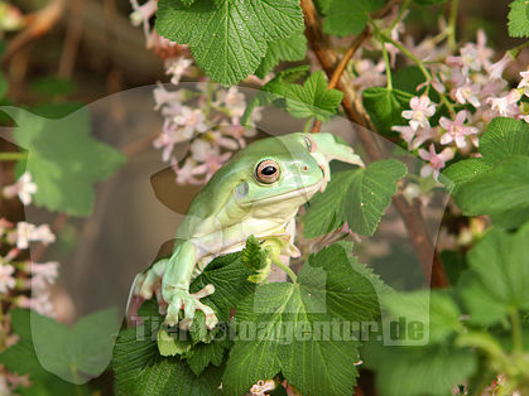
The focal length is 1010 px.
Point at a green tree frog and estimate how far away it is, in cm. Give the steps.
Position in the image: (241, 216)
Endpoints: (143, 299), (332, 135)
Span in the image = sqrt((332 - 143)**2 + (299 - 135)**2) = 250 px
Actual span ~ 6.8 cm
Depth = focal length * actual span / span in the image = 1010 * 6.8 / 250 = 27.5 cm
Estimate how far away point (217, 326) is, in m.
0.27
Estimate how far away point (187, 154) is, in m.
0.30
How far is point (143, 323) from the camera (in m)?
0.28
